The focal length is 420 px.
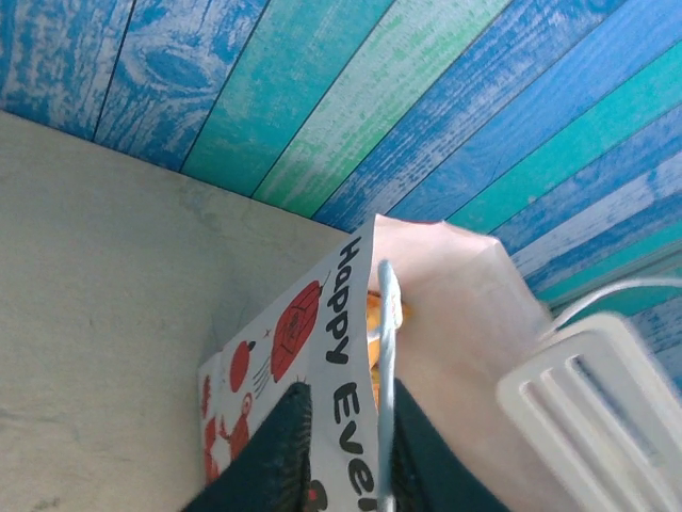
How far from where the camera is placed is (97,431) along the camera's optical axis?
0.313 metres

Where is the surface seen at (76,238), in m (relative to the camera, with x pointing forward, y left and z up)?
(0.375, 0.243, 0.016)

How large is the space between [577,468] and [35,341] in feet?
1.243

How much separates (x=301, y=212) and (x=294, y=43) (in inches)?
9.62

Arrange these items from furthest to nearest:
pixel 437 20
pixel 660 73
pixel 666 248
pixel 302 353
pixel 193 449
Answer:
1. pixel 666 248
2. pixel 660 73
3. pixel 437 20
4. pixel 302 353
5. pixel 193 449

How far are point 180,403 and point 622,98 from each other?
1.936 feet

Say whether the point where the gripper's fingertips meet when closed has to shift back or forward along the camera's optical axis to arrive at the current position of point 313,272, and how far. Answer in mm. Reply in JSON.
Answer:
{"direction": "forward", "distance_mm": 135}

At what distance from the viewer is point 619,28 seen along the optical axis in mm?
422

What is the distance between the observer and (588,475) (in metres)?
0.220

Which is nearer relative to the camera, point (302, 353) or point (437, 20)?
point (302, 353)

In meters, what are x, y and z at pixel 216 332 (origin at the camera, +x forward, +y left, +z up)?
(0.412, 0.125, -0.075)

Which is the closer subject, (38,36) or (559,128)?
(38,36)

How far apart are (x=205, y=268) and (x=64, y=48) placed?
237mm

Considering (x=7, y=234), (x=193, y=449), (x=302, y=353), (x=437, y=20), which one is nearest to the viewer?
(x=193, y=449)

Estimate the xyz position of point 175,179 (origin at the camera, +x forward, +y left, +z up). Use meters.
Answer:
(0.476, 0.192, 0.088)

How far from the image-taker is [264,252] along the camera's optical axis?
50.3cm

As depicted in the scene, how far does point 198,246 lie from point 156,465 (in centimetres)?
21.5

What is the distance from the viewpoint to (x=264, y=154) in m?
0.503

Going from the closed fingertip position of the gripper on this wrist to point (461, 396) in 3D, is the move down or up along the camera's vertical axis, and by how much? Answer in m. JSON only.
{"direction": "down", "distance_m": 0.062}

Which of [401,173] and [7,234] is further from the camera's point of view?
[401,173]

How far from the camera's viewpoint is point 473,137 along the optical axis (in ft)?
1.710

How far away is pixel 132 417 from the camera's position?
1.086 feet

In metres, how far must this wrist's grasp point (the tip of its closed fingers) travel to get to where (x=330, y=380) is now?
0.084

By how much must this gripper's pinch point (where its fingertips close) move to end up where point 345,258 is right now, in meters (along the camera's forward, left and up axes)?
(0.109, -0.001, 0.032)

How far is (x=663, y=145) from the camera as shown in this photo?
1.862 feet

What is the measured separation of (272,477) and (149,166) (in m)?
0.469

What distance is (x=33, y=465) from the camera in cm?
28.2
